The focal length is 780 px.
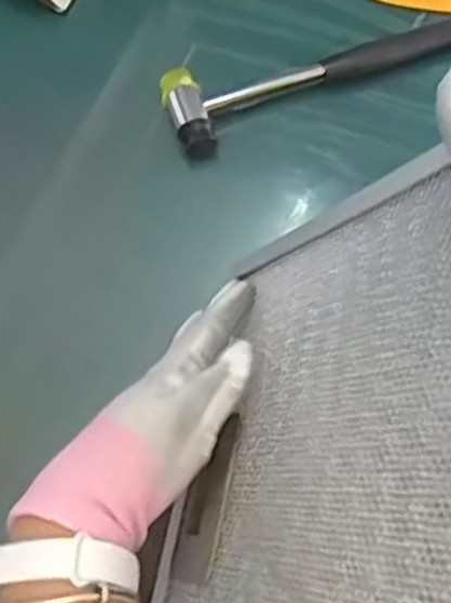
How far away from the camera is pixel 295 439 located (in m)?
0.369

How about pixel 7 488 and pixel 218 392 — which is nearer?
pixel 218 392

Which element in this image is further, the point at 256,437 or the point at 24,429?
the point at 24,429

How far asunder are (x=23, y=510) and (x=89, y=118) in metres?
0.570

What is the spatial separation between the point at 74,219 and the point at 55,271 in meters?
0.059

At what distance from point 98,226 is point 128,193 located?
4.9cm

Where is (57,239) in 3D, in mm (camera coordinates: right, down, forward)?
(-179, -68, 852)

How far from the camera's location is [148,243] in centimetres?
89.2

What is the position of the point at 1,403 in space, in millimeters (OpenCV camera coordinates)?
(-228, 103, 831)

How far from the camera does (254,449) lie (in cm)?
39.9

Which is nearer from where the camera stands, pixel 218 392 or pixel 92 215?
pixel 218 392

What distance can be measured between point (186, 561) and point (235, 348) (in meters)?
0.118

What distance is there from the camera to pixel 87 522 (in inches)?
13.74

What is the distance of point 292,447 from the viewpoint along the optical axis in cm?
36.8

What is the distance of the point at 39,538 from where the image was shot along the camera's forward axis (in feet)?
1.134

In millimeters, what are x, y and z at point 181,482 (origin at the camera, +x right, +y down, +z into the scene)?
(-20, 83, 372)

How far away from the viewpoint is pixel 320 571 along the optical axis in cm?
33.1

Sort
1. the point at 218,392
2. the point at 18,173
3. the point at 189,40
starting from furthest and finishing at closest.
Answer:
the point at 189,40, the point at 18,173, the point at 218,392

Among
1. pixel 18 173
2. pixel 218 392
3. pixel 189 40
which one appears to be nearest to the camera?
pixel 218 392

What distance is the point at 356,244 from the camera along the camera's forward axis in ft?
1.207

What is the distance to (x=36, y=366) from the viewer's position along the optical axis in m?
0.851

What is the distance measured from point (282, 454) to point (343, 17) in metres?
0.615

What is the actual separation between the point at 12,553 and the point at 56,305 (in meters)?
0.526
